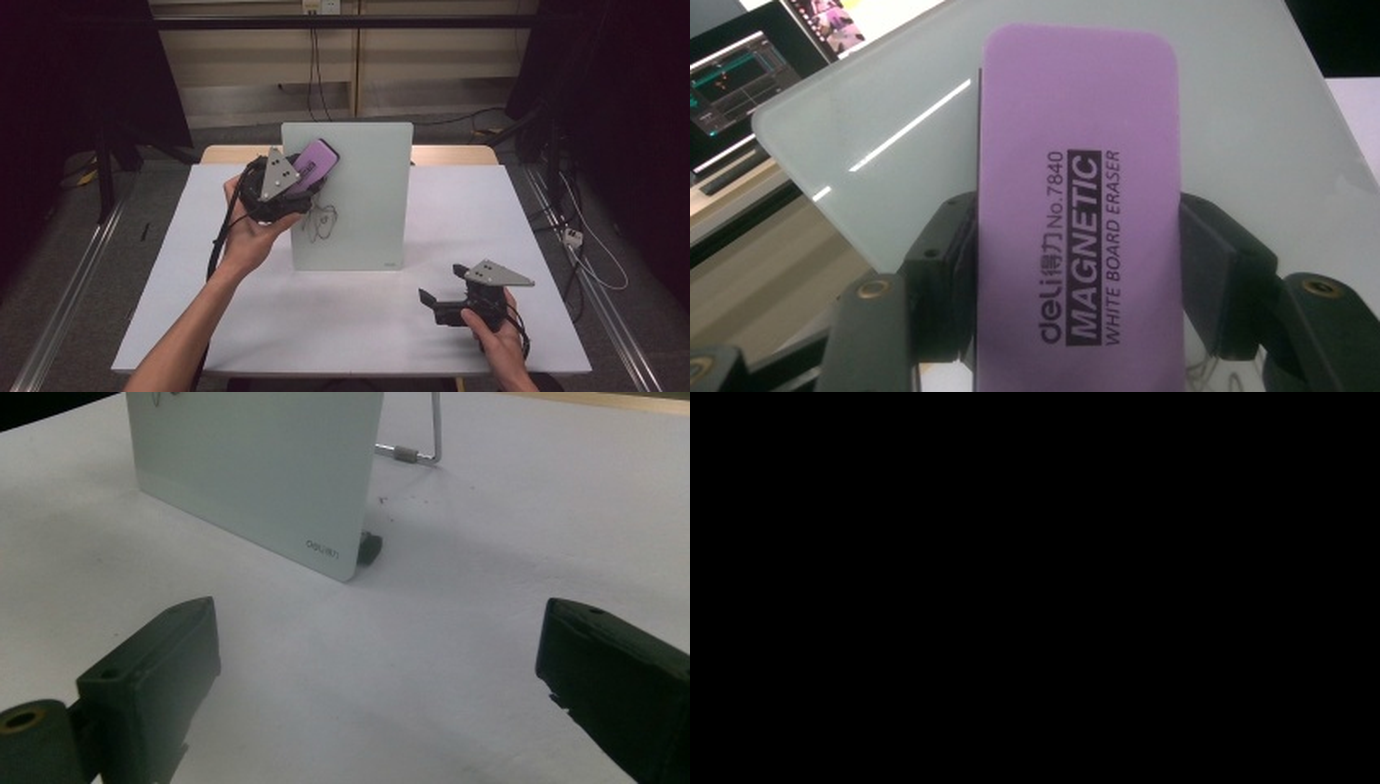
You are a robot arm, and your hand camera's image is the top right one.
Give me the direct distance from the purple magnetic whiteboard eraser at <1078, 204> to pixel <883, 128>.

6.2 centimeters

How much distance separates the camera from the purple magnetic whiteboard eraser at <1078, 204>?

8.4 centimeters

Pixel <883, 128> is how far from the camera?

10.7 centimeters

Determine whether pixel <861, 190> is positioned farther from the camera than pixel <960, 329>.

yes

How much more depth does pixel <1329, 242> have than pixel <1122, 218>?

9.7 centimeters

